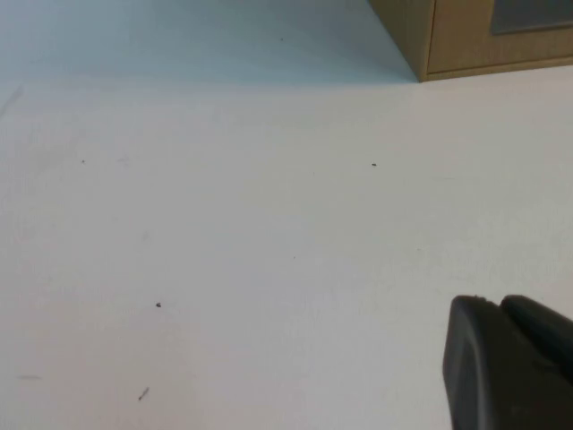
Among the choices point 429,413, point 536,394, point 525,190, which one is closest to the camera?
point 536,394

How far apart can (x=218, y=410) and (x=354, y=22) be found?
0.342 m

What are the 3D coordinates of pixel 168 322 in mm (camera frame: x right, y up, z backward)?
(-51, -43, -231)

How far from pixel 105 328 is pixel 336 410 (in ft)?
0.336

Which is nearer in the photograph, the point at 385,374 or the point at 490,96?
the point at 385,374

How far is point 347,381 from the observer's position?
205 mm

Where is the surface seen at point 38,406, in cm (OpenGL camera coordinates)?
(-9.4, -7.0, -20.5)

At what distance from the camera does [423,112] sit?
340 mm

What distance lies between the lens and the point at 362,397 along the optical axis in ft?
0.655

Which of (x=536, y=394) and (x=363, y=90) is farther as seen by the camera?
(x=363, y=90)

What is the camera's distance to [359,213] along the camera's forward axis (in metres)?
0.274

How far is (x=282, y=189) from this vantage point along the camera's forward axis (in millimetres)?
292

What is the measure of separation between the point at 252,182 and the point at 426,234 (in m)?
0.098

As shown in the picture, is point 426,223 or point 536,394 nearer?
point 536,394

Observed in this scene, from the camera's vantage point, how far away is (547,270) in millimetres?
238

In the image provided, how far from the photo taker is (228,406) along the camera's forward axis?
0.200m

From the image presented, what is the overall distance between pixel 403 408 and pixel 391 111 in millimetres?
201

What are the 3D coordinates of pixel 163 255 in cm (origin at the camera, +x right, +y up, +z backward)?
(-6.0, -1.7, -26.0)

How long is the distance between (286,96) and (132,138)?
0.104m

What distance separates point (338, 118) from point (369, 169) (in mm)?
55

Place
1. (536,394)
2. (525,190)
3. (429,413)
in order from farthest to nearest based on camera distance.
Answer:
(525,190) → (429,413) → (536,394)

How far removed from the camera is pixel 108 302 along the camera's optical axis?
24.0 cm

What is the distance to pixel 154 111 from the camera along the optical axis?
35.7 cm
